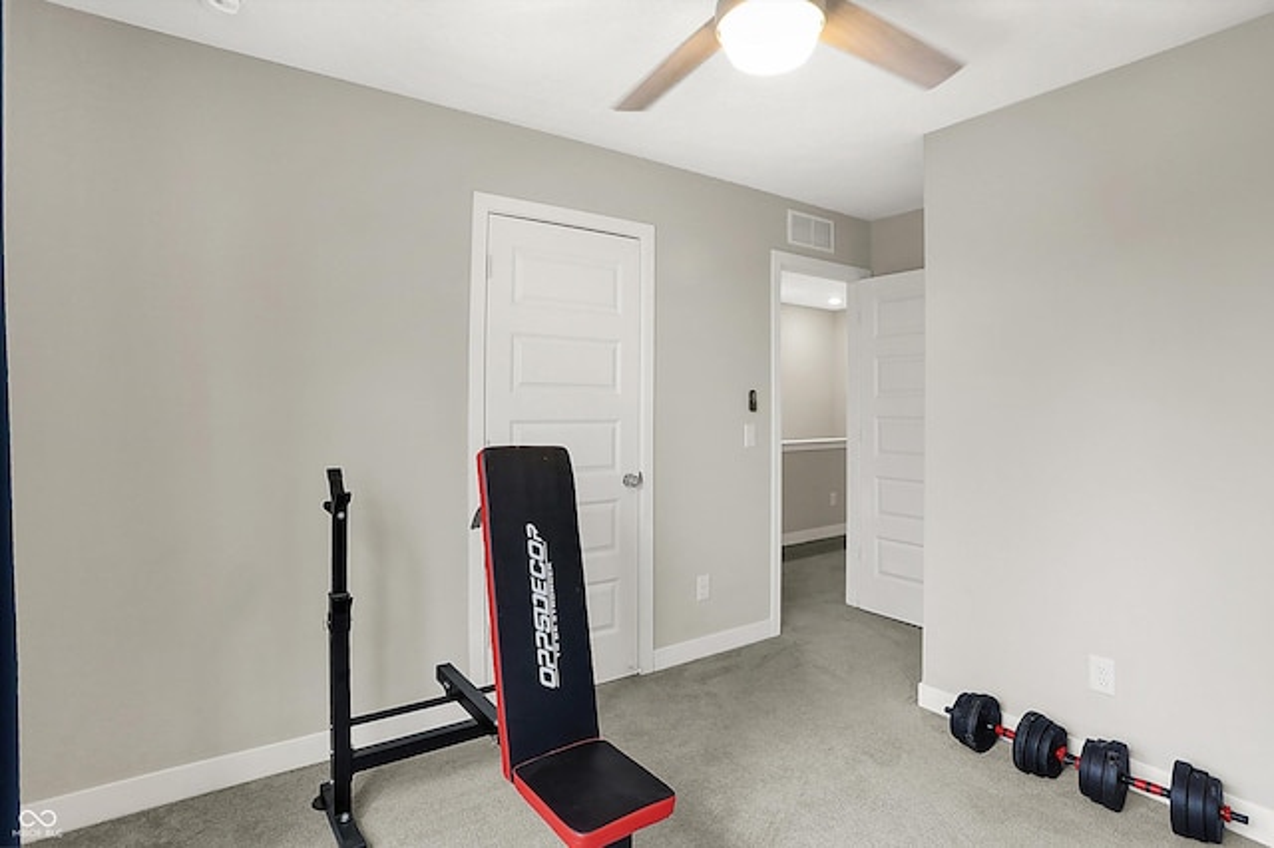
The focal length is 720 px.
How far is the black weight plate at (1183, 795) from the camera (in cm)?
223.6
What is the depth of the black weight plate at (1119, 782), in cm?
235.9
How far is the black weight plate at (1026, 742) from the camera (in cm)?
262.9
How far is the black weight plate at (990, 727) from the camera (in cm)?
279.1
